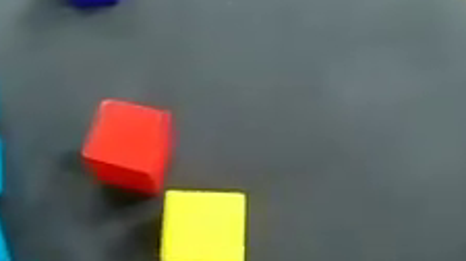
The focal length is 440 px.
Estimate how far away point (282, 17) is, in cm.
26.0
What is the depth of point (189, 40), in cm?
25.1
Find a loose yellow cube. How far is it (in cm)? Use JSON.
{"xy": [201, 230], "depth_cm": 16.8}
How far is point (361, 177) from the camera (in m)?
0.210
